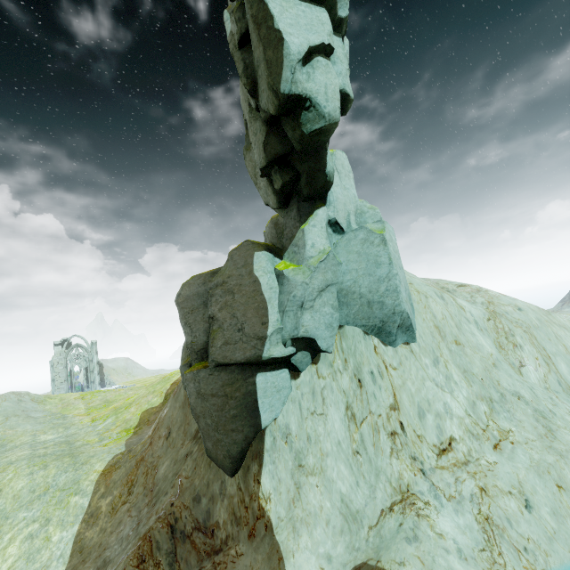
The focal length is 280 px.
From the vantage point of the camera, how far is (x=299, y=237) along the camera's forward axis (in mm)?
14672

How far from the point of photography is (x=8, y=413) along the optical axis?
2736 cm

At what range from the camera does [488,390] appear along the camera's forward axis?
1336 cm

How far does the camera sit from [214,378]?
13.8 meters

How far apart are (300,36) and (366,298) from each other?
1140 cm

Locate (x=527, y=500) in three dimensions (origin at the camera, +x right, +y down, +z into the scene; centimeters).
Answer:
(897, 795, 1053)

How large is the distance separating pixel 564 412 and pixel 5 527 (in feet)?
95.8

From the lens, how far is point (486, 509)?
1042cm

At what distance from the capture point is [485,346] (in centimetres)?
1478

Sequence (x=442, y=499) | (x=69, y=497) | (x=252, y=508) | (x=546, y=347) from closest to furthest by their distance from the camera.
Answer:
1. (x=442, y=499)
2. (x=252, y=508)
3. (x=546, y=347)
4. (x=69, y=497)

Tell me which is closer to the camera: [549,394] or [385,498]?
[385,498]

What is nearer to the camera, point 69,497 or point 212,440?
point 212,440

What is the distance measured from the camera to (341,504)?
1198cm

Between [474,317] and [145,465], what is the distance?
67.3 feet

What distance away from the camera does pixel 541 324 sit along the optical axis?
16.0 metres

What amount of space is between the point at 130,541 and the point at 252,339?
10.2 meters

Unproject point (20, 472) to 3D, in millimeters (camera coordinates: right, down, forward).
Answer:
(-17403, 12313, 18719)

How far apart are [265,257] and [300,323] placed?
13.3 ft

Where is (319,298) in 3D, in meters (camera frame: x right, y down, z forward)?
(1.69, 0.68, 14.06)

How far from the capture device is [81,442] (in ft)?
75.9

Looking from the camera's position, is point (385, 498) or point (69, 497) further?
point (69, 497)

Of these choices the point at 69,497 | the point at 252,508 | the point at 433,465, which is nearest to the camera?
the point at 433,465

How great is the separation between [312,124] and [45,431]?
3305cm
